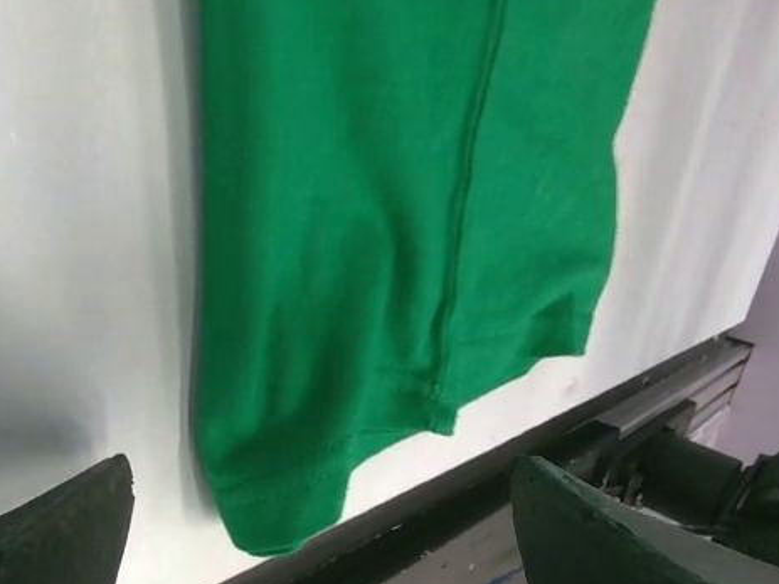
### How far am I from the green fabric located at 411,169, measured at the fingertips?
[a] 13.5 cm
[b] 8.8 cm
[b] 8.8 cm

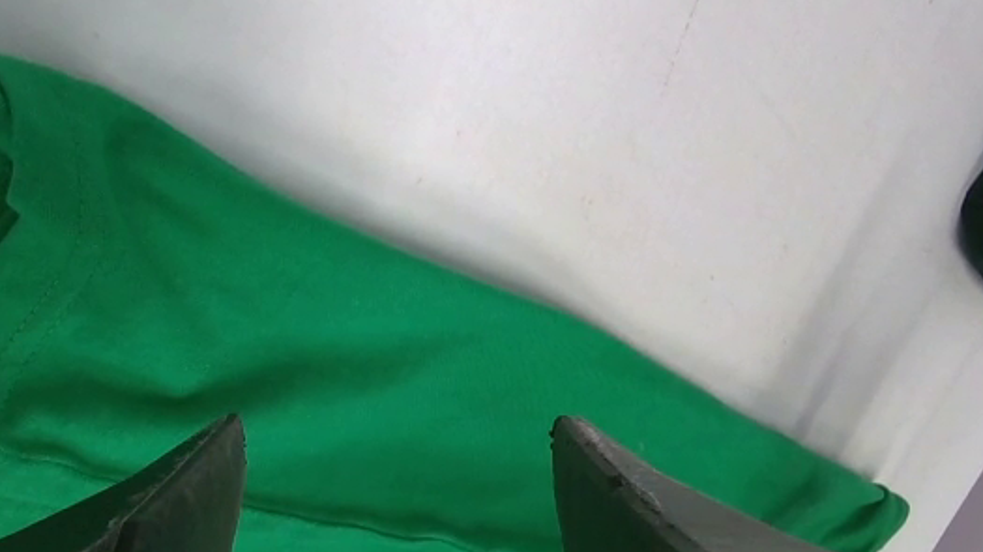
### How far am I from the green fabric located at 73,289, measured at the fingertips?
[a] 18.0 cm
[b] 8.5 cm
[b] 8.5 cm

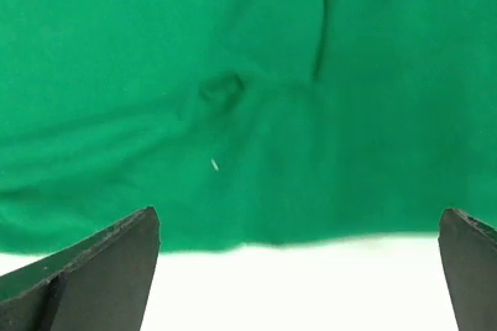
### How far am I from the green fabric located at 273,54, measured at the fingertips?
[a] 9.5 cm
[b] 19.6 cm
[b] 19.6 cm

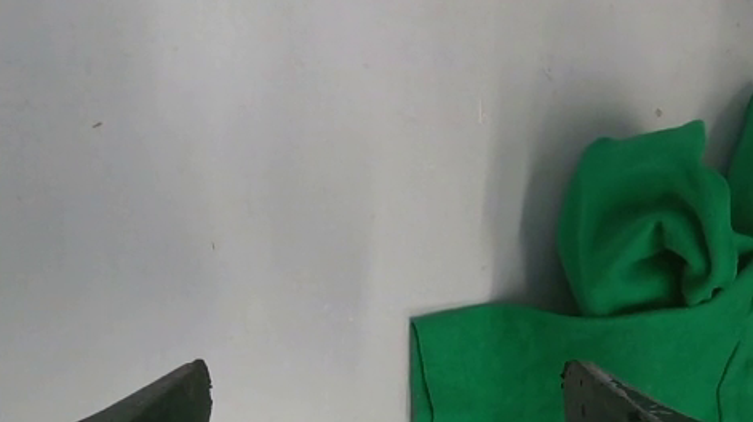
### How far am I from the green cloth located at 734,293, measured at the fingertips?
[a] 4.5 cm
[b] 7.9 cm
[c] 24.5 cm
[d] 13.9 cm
[c] 24.5 cm

